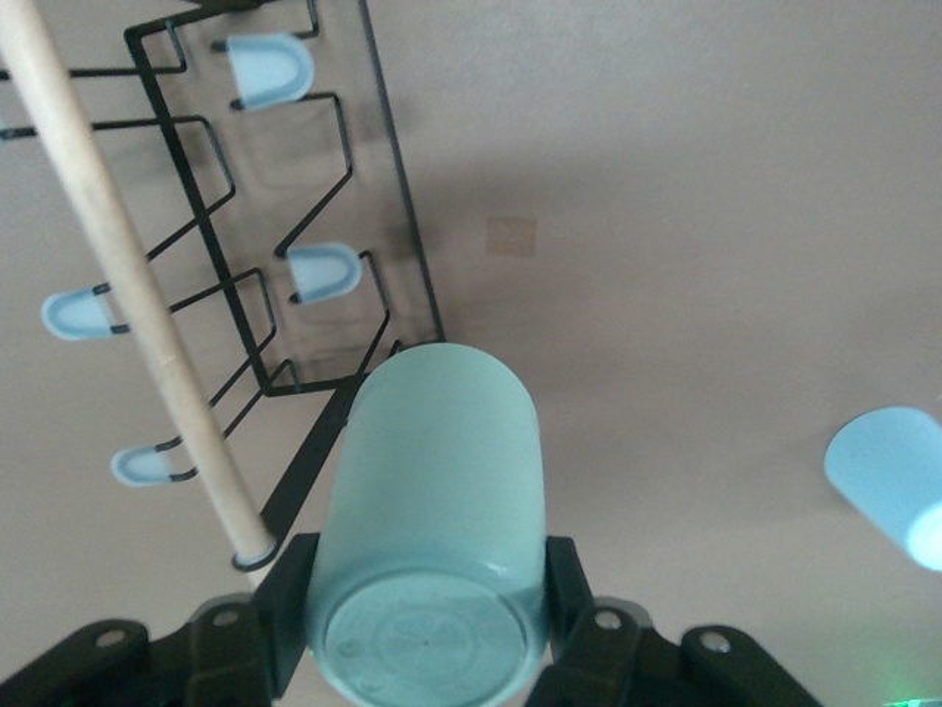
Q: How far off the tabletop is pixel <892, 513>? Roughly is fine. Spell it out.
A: six centimetres
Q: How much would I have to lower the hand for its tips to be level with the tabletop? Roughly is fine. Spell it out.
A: twenty-two centimetres
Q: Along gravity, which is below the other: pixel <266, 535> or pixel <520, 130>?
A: pixel <520, 130>
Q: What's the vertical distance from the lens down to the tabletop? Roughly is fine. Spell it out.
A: thirty-five centimetres
